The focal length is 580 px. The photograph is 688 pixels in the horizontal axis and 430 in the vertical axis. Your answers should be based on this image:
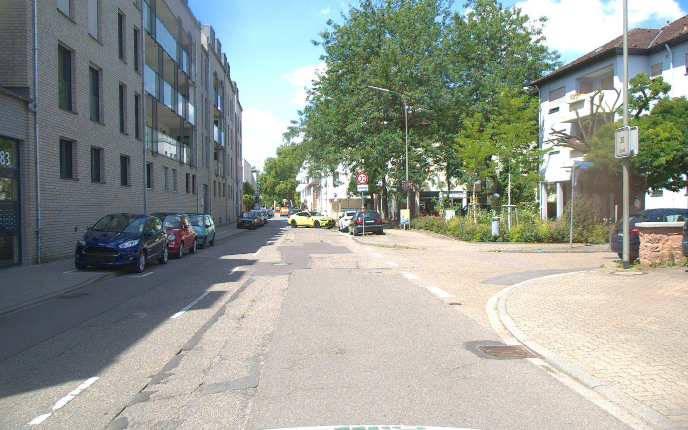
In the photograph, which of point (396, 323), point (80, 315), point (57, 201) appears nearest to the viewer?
point (396, 323)

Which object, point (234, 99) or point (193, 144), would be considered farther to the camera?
point (234, 99)

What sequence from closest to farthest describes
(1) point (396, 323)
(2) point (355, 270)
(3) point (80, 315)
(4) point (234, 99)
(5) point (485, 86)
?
(1) point (396, 323) < (3) point (80, 315) < (2) point (355, 270) < (5) point (485, 86) < (4) point (234, 99)

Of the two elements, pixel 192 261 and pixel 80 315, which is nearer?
pixel 80 315

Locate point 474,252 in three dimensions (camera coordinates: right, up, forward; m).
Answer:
(4.43, -1.37, 20.51)

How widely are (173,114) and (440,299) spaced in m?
28.6

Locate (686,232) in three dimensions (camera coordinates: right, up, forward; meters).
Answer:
(7.35, -0.43, 12.64)

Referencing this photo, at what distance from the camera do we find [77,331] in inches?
308

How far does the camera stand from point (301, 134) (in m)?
50.8

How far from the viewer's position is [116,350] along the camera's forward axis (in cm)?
652

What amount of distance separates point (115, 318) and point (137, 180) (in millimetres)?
18812

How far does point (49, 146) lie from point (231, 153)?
4373cm

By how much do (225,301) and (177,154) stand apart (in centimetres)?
2689

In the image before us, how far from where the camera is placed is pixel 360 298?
991 cm

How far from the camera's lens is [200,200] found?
41797mm

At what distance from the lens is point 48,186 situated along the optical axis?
56.6 ft

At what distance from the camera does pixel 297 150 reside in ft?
172

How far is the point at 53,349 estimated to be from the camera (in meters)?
6.71

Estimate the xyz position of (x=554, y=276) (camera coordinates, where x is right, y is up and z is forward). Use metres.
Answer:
(4.65, -1.41, 13.13)

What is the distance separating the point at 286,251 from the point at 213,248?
4.97 m

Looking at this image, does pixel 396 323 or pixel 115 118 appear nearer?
pixel 396 323

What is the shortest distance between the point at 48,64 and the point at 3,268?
5985mm

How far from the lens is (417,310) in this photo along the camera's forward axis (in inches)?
346
